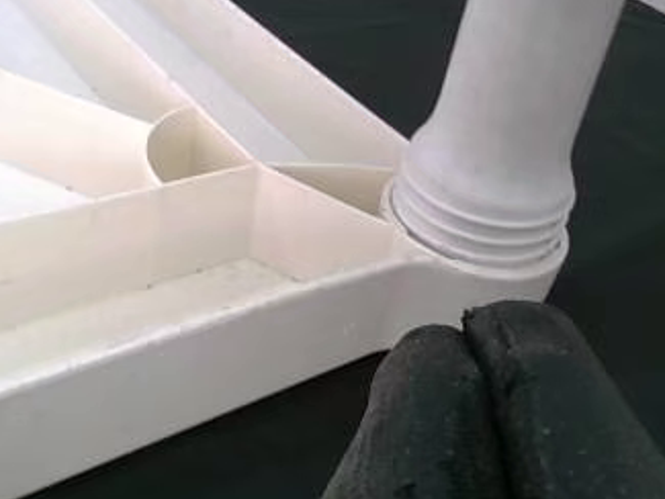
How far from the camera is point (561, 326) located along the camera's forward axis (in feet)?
0.284

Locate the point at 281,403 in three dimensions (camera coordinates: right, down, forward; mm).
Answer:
(-14, 40, 216)

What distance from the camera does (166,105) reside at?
0.290 meters

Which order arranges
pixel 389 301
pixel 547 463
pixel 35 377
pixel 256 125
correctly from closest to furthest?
pixel 547 463
pixel 35 377
pixel 389 301
pixel 256 125

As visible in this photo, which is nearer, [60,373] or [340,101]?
[60,373]

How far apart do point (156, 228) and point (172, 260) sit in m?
0.012

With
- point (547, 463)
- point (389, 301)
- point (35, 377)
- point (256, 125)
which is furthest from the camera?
point (256, 125)

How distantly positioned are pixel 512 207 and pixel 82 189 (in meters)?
0.137

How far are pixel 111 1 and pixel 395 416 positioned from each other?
36.2 cm

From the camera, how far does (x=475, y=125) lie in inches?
8.50

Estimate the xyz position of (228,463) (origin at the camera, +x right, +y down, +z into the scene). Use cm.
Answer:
(-2.5, 5.1, 20.0)

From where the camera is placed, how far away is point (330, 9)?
1.439 ft

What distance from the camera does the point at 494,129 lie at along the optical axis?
215mm

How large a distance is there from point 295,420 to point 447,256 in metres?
0.061

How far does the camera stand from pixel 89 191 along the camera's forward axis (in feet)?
0.889

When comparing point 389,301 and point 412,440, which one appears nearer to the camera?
point 412,440

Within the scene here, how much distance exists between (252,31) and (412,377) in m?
0.267

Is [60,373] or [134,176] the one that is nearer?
[60,373]

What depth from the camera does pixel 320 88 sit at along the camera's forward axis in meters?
0.299

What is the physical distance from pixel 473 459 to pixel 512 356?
0.014 meters

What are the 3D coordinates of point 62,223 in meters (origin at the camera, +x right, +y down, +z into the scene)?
(-0.070, -0.006, 0.220)

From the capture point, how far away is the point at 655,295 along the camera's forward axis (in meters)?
0.286

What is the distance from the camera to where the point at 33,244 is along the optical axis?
0.711 feet
